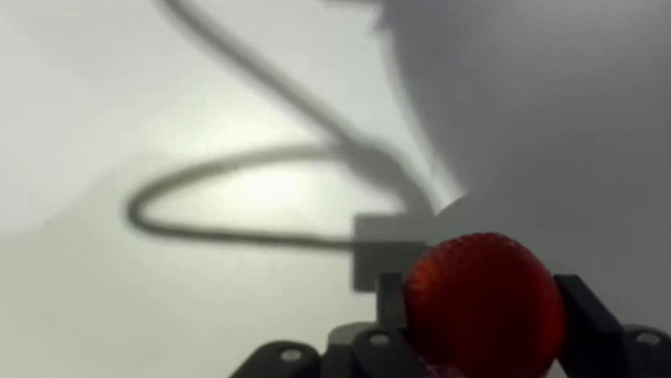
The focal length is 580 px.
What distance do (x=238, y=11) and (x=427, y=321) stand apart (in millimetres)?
119

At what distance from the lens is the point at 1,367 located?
0.225 meters

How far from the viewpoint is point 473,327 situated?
139mm

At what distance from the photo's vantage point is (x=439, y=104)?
0.648 ft

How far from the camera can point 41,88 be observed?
0.678 feet

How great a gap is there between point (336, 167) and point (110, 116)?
0.079 metres

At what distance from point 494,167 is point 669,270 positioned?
0.244 ft

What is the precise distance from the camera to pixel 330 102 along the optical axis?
0.658 feet

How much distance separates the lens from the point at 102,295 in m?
0.218

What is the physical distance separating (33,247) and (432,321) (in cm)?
15.2

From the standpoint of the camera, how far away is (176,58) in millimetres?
202

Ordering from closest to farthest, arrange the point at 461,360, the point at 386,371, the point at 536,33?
the point at 386,371, the point at 461,360, the point at 536,33

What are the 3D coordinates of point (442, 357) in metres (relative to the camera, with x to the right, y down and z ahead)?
(0.027, 0.042, 0.141)

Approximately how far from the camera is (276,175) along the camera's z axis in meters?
0.206

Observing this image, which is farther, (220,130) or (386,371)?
(220,130)

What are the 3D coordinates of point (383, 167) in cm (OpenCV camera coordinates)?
(1.7, -0.7, 20.3)

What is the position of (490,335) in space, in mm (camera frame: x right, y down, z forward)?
(38, 36, 138)

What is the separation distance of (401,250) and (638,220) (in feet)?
0.276

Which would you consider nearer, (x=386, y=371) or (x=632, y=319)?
(x=386, y=371)

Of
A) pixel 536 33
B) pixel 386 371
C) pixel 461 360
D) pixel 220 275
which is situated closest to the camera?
pixel 386 371

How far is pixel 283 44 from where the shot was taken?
0.651ft

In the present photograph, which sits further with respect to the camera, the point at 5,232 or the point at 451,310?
the point at 5,232
